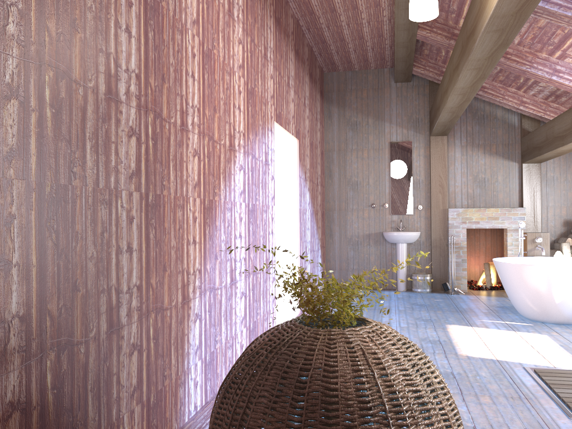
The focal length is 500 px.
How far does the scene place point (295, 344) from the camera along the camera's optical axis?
5.64 feet

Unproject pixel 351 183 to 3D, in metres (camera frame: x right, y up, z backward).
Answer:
(1.09, 0.52, -8.26)

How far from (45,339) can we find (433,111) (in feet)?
21.8

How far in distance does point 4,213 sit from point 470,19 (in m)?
3.69

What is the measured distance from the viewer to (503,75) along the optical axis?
6772 mm

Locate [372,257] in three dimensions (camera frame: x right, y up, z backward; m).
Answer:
(1.43, -0.71, -8.18)

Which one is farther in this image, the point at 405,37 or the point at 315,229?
the point at 315,229

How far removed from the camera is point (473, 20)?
378cm

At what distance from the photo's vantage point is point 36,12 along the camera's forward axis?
1686 millimetres

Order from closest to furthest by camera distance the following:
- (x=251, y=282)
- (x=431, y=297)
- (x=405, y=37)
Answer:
(x=251, y=282), (x=405, y=37), (x=431, y=297)

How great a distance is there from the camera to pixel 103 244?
2058 millimetres

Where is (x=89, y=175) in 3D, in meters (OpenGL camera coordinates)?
(-0.78, 0.16, -1.97)

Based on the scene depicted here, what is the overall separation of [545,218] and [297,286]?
6.90 m

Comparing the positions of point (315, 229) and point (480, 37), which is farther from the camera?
point (315, 229)

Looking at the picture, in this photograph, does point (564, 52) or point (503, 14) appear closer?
point (503, 14)

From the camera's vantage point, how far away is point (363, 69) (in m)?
8.22

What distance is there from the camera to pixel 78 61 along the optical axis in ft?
6.26

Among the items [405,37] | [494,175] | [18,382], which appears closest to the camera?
[18,382]

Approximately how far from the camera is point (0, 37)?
5.03ft

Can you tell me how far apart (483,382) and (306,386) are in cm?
238

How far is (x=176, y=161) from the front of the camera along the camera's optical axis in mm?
2760

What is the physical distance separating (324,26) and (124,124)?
476 cm

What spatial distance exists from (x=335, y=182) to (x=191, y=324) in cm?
570
